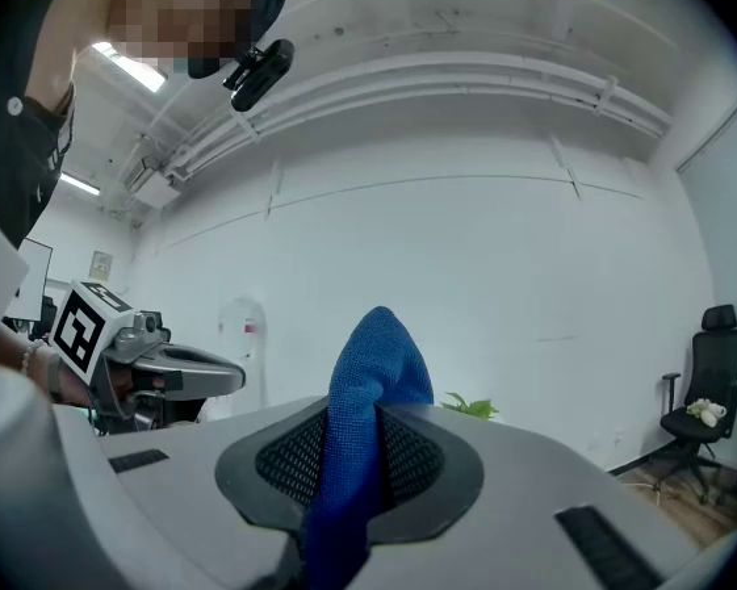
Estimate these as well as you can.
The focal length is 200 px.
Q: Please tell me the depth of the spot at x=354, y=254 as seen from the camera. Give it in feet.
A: ~4.1 feet.
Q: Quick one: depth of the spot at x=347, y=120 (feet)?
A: ~4.9 feet.
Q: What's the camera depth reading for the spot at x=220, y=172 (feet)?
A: ~6.5 feet.
